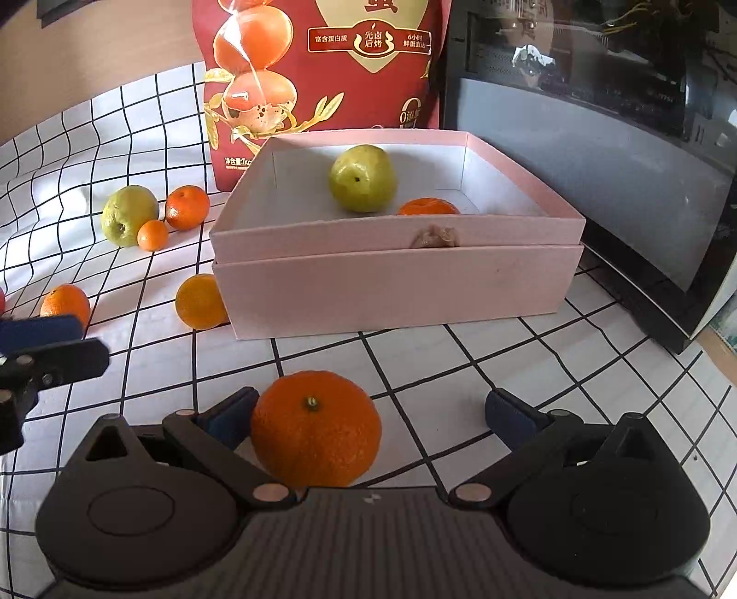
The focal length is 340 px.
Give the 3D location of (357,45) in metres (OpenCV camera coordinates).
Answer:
(-0.012, -0.242, 0.246)

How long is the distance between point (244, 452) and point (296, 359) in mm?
62

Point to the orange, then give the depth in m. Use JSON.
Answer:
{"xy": [316, 429], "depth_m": 0.105}

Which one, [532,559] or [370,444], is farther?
[370,444]

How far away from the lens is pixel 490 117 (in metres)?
0.294

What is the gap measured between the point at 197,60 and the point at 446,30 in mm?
282

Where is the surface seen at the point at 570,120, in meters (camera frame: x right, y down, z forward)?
(0.155, -0.147, 0.204)

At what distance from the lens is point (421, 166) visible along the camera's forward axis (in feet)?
1.038

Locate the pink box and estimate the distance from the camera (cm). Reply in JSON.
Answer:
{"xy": [396, 290], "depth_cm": 17.3}

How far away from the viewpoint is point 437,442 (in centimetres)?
14.0

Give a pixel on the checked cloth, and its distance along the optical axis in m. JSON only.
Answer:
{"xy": [461, 369], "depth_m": 0.170}

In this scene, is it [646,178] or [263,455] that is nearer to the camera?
[263,455]

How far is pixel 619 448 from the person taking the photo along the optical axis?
0.063 metres

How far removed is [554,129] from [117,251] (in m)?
0.411

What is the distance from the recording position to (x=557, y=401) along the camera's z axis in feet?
0.503

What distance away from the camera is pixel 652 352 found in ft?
0.568

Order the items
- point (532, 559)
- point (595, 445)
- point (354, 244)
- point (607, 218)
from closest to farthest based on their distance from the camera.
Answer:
point (532, 559) < point (595, 445) < point (354, 244) < point (607, 218)

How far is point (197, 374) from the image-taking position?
16.6 centimetres

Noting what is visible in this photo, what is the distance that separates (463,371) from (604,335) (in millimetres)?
106

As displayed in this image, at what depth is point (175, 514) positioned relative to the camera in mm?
44
